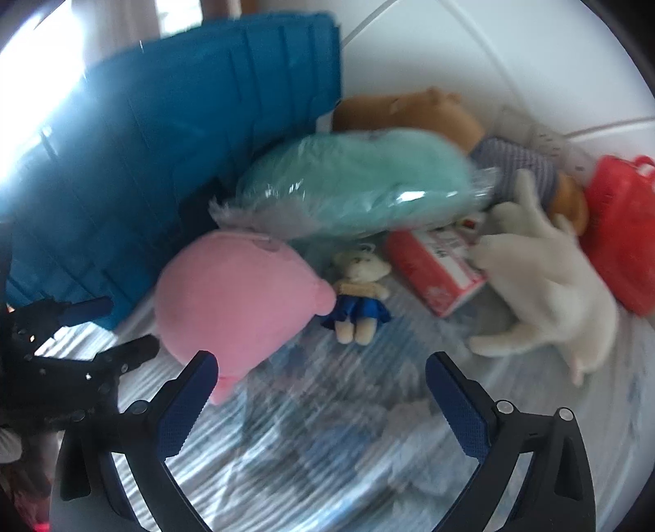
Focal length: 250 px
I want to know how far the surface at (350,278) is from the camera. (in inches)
Approx. 10.6 in
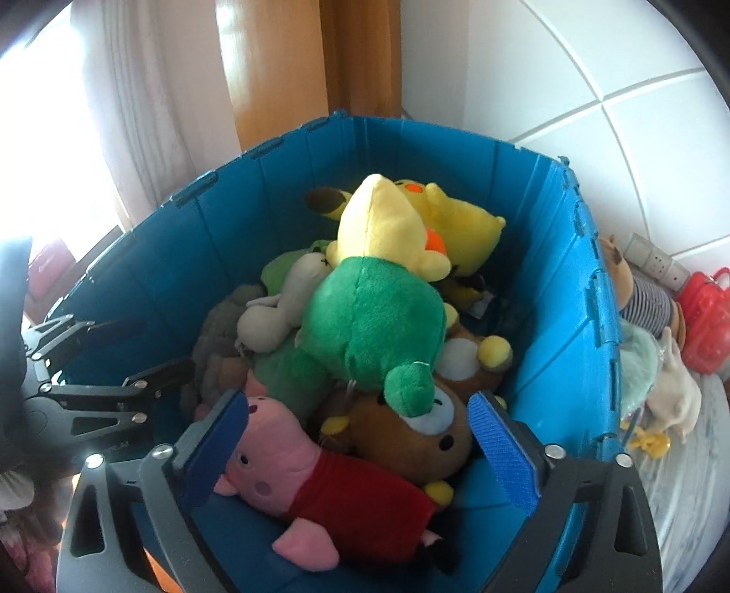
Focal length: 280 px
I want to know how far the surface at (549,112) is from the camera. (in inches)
Approx. 14.8 in
